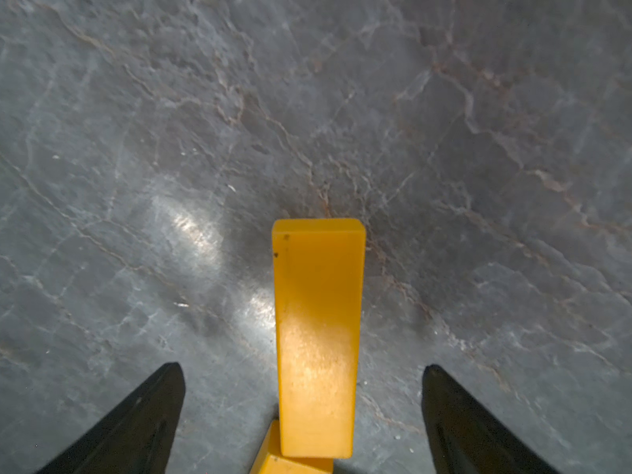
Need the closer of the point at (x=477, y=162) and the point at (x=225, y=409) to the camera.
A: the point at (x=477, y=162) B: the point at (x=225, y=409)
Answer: A: the point at (x=477, y=162)
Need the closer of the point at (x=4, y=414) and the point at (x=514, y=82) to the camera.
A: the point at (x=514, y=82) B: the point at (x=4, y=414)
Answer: A: the point at (x=514, y=82)
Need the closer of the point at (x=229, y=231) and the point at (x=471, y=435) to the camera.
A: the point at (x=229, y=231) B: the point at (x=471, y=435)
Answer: B: the point at (x=471, y=435)
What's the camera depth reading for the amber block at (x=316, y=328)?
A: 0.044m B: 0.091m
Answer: B: 0.091m
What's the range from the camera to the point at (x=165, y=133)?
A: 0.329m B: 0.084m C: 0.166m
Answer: B: 0.084m
